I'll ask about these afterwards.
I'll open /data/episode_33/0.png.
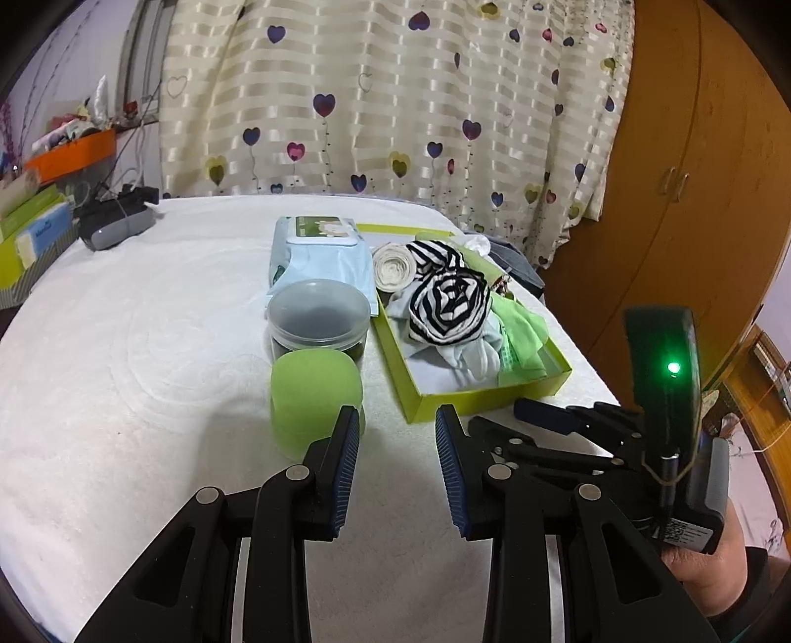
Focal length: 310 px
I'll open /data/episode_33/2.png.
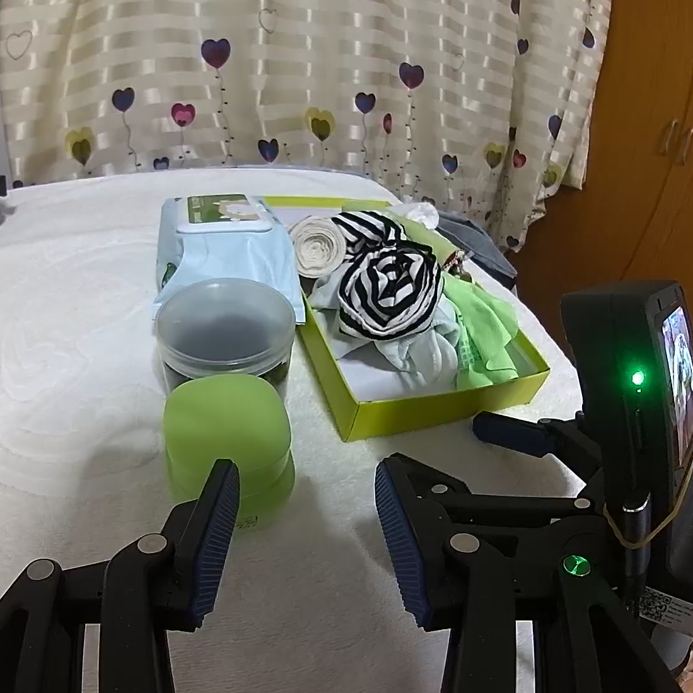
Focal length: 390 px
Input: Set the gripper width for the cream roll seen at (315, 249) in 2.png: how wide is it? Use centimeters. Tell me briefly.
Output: The cream roll seen at (315, 249) in 2.png: about 3.6 cm.
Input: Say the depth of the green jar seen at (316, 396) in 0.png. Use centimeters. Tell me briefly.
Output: Estimated at 14.5 cm.
